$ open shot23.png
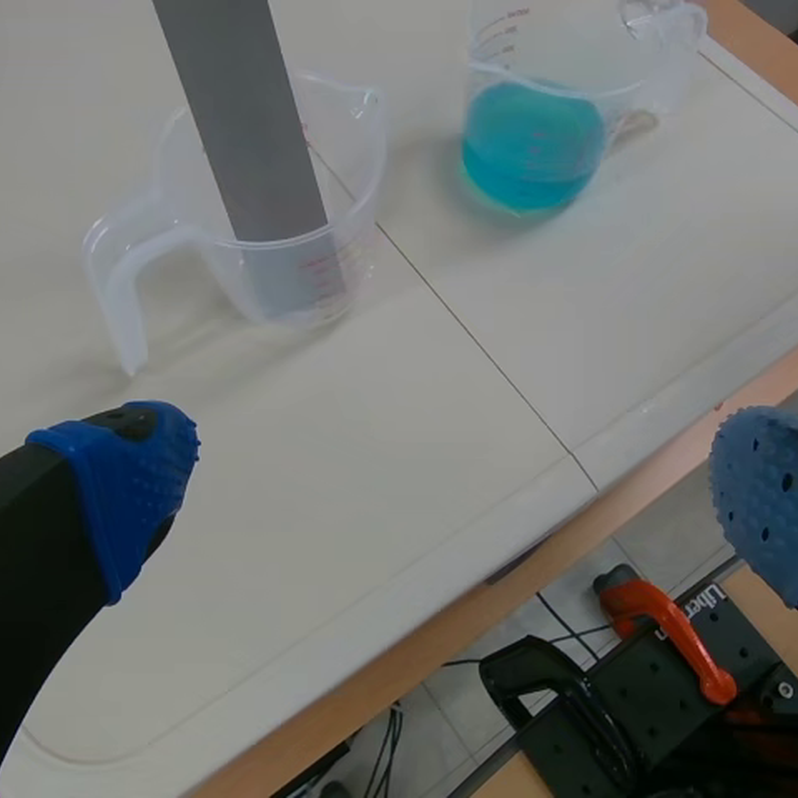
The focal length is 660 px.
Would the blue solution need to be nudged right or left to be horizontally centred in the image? left
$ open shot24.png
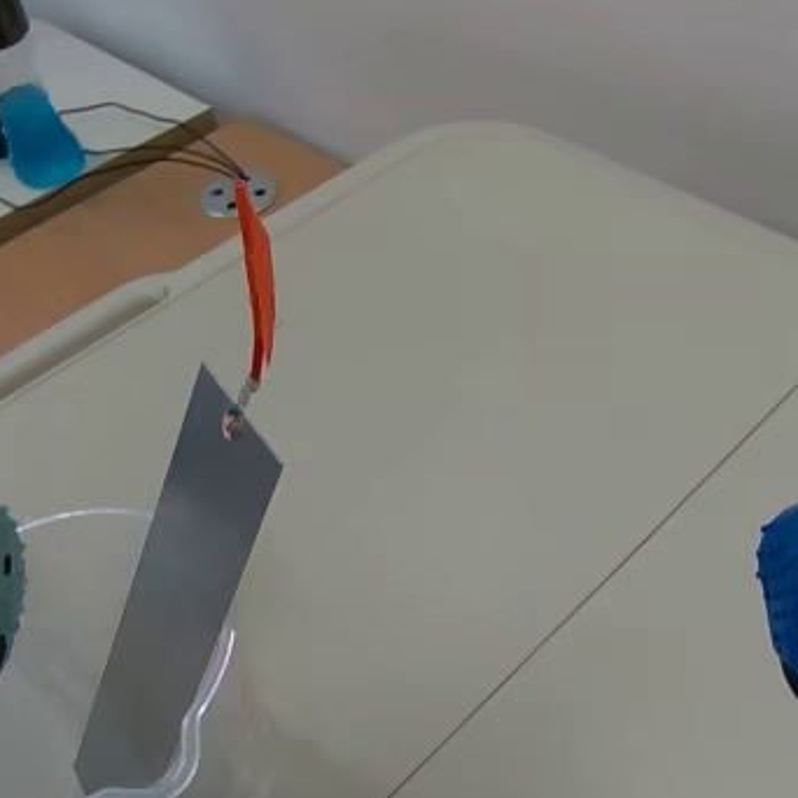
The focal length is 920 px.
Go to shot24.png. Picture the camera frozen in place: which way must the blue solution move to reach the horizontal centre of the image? right
